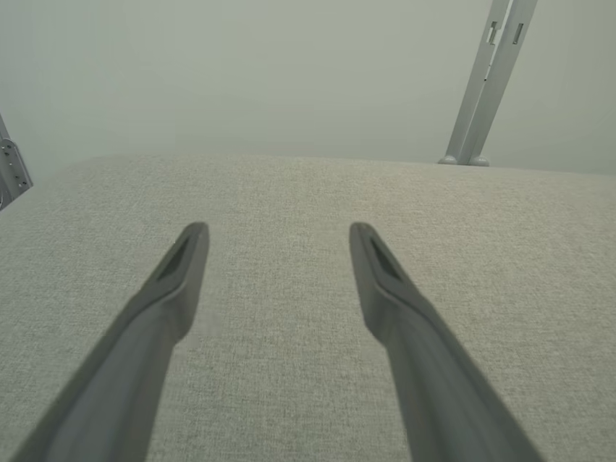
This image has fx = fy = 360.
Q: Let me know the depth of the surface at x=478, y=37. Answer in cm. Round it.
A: That's 65 cm.
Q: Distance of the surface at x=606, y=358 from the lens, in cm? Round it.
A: Close to 23 cm.
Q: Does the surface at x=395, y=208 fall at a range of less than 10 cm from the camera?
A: no
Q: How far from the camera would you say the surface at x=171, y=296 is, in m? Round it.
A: The camera is 0.08 m from the surface at x=171, y=296.
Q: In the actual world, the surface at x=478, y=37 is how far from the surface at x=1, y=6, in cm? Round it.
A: I get 89 cm.
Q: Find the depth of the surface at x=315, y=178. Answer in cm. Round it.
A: That's 39 cm.
